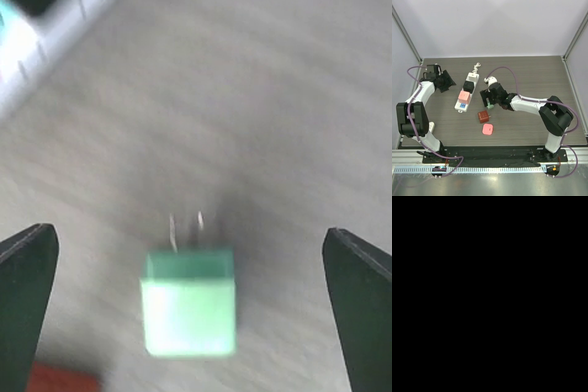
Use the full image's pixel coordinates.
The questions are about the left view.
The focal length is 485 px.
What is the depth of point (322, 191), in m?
0.234
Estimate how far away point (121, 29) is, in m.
0.249
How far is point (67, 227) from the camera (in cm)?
24.5
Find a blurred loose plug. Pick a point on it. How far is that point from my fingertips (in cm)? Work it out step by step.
Where the fingertips would meet: at (187, 241), depth ≈ 14.9 cm
Blurred loose plug: at (189, 301), depth ≈ 20.7 cm
Forward = object depth − fingertip depth = 20.7 − 14.9 = 5.8 cm
Right of the fingertips ≈ 0.0 cm
Down from the fingertips ≈ 3.3 cm
Distance = √(forward² + right² + down²) = √(5.8² + 0.0² + 3.3²) = 6.7 cm
